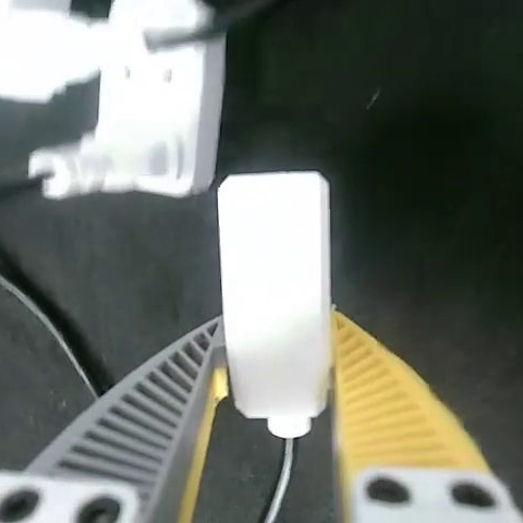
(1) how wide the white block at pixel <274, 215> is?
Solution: approx. 2.3 centimeters
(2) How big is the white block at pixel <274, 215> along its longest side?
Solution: approx. 6.1 centimeters
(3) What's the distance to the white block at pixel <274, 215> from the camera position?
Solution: approx. 10.4 centimeters
